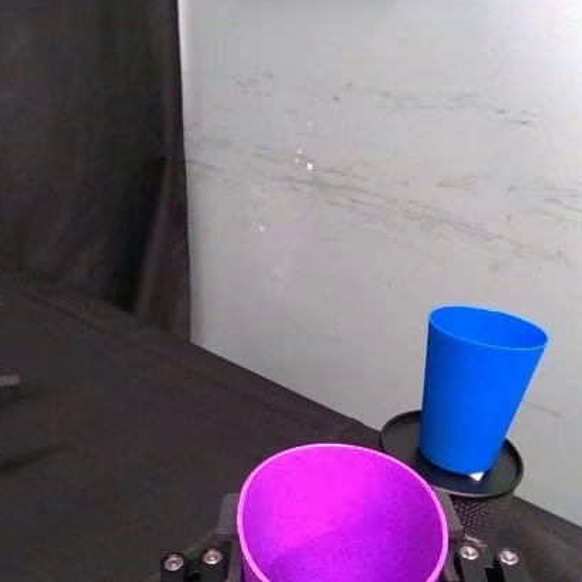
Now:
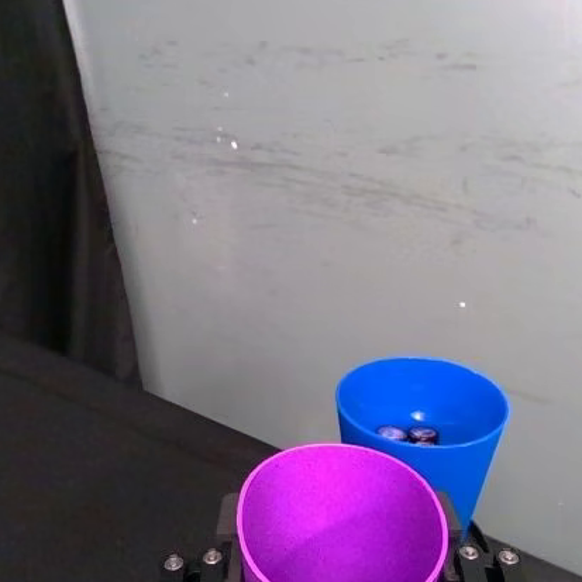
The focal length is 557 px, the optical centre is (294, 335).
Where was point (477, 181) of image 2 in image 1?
[519, 217]
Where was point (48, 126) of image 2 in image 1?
[149, 132]
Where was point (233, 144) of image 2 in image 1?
[309, 165]
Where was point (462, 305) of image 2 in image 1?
hidden
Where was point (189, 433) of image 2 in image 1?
[259, 390]
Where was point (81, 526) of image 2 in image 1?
[175, 442]
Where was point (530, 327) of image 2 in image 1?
[552, 347]
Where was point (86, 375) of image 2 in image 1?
[169, 339]
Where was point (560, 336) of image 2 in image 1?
[577, 356]
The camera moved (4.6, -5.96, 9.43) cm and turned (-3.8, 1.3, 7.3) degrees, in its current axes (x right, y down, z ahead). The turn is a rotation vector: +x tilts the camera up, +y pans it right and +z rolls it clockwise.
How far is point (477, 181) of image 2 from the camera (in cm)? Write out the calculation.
In image 1: (519, 217)
Lens distortion: small
Corrected for the turn = (519, 217) rotated by (3.8, -1.3, -7.3) degrees = (489, 152)
Disparity in y = 152 − 181 = -29 px
Pixels from centre = 152 − 335 = -183 px
Depth = (focal length × move down − pixels from centre × move ahead) ÷ disparity = (557 × (-5.96) − (-183) × 9.43) ÷ (-29) = (-3319.72 − (-1725.69)) ÷ (-29) = -1594.03 ÷ (-29) = 55.0 cm
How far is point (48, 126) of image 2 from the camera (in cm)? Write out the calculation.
In image 1: (149, 132)
Lens distortion: small
Corrected for the turn = (149, 132) rotated by (3.8, -1.3, -7.3) degrees = (104, 109)
Disparity in x = 104 − 48 = 56 px
Pixels from centre = 104 − 294 = -190 px
Depth = (focal length × move right − pixels from centre × move ahead) ÷ disparity = (557 × 4.6 − (-190) × 9.43) ÷ 56 = (2562.2 − (-1791.7)) ÷ 56 = 4353.9 ÷ 56 = 77.7 cm
